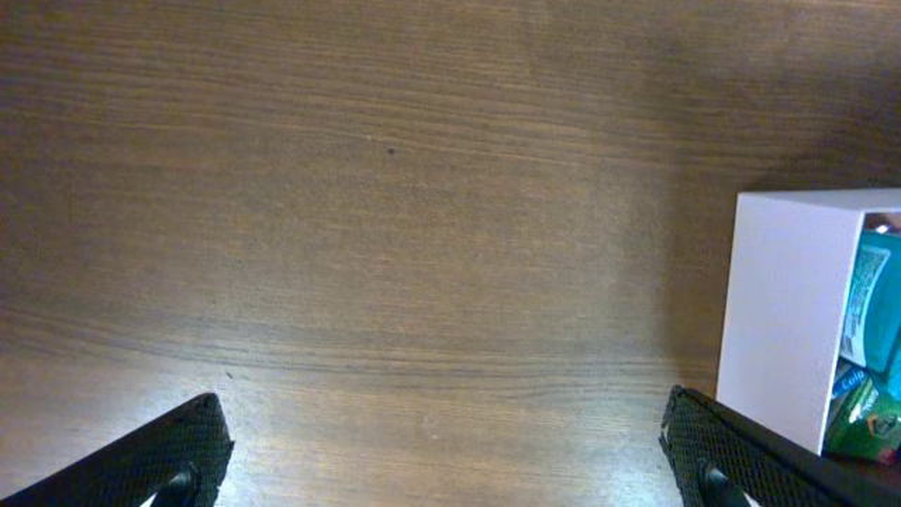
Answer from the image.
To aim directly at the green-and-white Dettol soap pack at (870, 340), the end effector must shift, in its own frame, down.
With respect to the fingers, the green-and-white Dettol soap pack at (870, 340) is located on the right.
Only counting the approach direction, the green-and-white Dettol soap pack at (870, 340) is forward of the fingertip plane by 0.102 meters.
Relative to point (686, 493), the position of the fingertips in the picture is higher.
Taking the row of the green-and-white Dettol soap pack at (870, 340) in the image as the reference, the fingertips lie below it.
